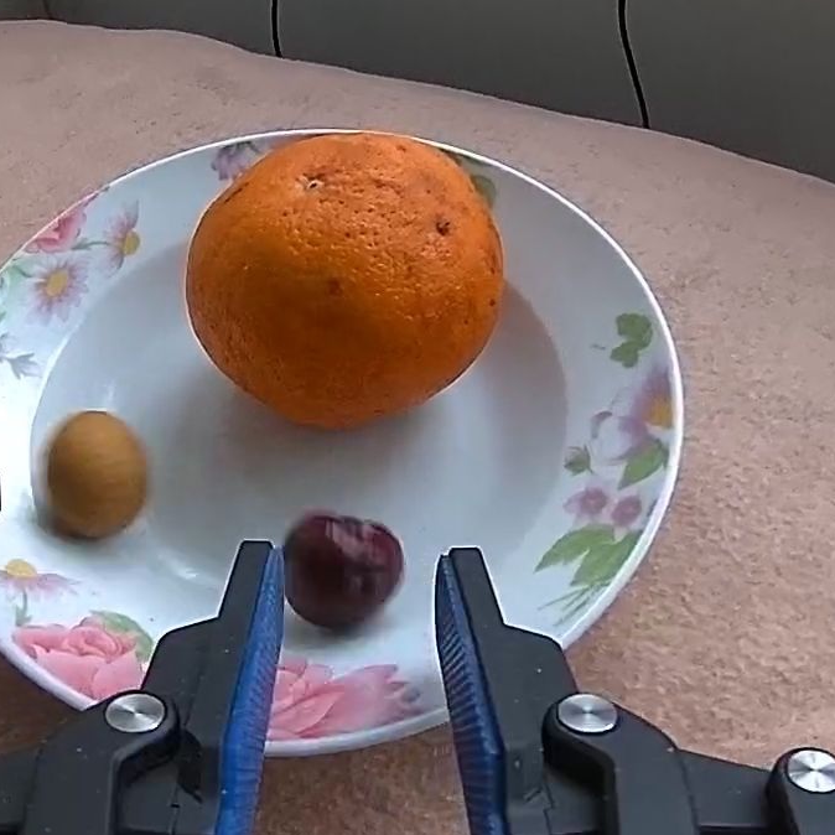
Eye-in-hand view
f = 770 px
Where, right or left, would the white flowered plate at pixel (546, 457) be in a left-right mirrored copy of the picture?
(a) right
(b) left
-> b
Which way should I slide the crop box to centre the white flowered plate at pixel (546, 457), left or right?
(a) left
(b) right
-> b
